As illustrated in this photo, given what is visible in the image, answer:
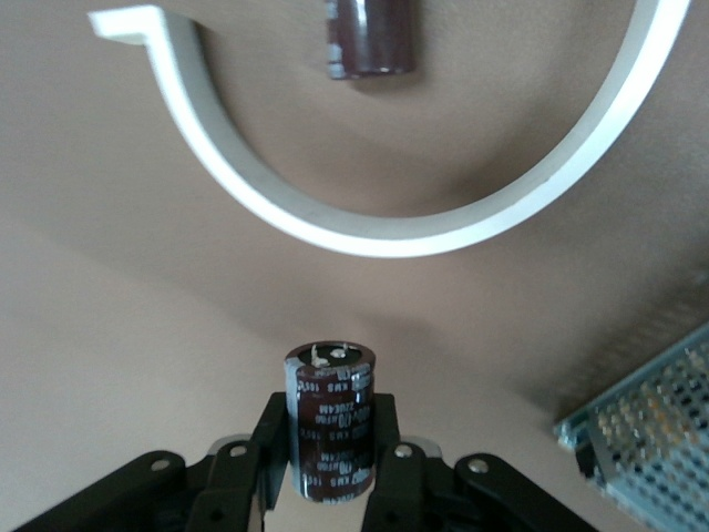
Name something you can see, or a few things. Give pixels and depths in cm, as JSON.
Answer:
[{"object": "capacitor", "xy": [329, 421], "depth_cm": 13.2}]

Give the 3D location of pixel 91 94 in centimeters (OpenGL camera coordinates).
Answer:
(-11.3, 7.5, -18.1)

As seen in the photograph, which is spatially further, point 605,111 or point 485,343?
point 485,343

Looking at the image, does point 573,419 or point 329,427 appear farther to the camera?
point 573,419

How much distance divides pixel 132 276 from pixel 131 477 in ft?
0.45

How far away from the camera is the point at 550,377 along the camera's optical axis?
7.41 inches

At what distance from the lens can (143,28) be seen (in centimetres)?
14.2

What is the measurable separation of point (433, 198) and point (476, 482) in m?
0.10

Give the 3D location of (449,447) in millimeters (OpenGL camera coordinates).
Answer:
(46, -90, -217)

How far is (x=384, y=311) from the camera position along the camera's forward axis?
193 millimetres

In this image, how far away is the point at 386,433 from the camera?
13.1 cm

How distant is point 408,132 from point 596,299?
0.10 metres

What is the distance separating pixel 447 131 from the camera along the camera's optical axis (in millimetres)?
156

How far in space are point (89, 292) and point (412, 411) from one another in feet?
0.59

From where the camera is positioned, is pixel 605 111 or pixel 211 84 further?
pixel 211 84

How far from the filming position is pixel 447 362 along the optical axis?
197 millimetres

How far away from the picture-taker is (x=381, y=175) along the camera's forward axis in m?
0.17

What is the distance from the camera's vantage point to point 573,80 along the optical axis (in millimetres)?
140
